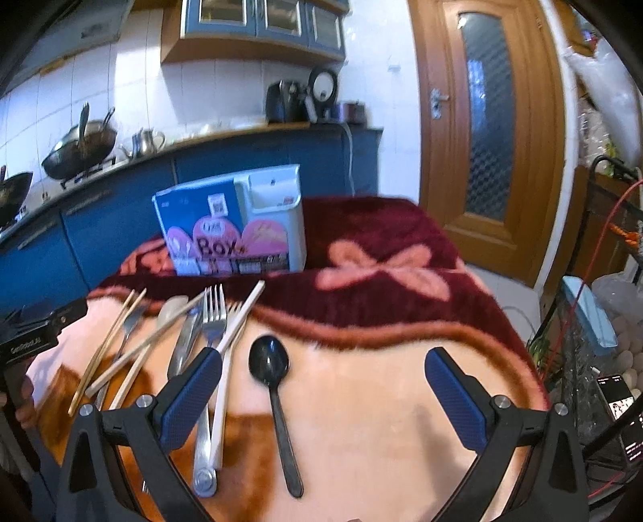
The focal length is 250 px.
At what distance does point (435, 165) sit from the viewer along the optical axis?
47.26 inches

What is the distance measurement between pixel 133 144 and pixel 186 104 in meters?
0.358

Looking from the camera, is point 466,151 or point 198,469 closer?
point 198,469

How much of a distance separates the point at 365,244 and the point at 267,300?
0.164m

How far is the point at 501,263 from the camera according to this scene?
118.3cm

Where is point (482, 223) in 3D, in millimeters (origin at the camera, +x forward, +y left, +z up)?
(1176, -923, 316)

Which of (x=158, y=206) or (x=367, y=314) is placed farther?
(x=158, y=206)

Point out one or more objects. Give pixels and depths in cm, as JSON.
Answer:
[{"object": "blanket-covered counter", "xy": [382, 402], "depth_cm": 13.9}, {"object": "black spoon", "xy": [270, 361], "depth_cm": 16.0}, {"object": "utensil box", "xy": [237, 225], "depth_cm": 25.1}]

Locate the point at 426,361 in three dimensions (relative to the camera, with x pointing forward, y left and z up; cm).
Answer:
(10.5, -5.0, -3.9)

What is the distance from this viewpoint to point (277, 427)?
12.6 centimetres

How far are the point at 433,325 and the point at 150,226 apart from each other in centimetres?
74.7

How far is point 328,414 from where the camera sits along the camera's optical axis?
13.5 cm

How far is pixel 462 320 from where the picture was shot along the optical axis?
0.624ft

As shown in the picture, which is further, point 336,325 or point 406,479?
point 336,325

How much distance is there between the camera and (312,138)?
3.168 ft

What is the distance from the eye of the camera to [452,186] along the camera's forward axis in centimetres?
120.1

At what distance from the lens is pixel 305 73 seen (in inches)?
50.56

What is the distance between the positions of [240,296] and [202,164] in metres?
0.629
